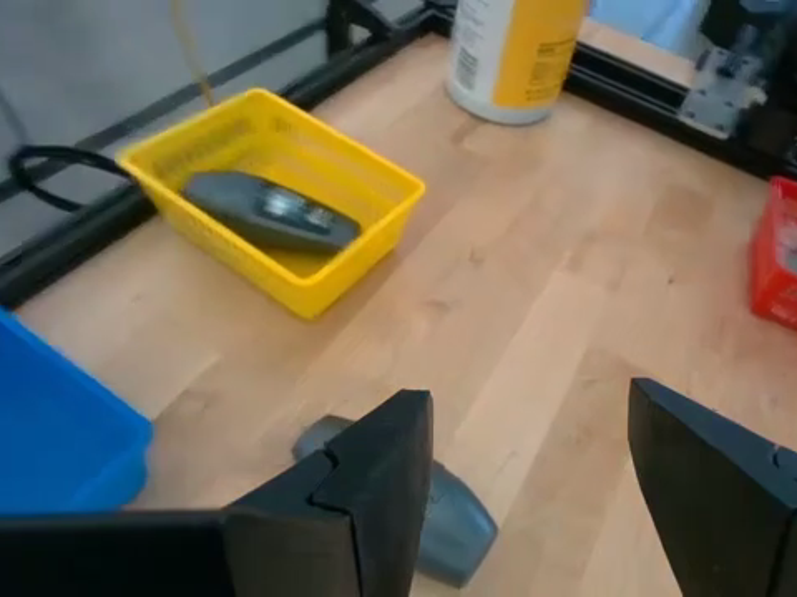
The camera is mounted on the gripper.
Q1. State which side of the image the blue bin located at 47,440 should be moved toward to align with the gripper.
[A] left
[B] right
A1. [B] right

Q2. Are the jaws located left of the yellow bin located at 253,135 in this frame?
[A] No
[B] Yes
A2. [A] No

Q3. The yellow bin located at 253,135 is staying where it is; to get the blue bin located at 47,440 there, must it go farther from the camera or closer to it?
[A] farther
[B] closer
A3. [A] farther

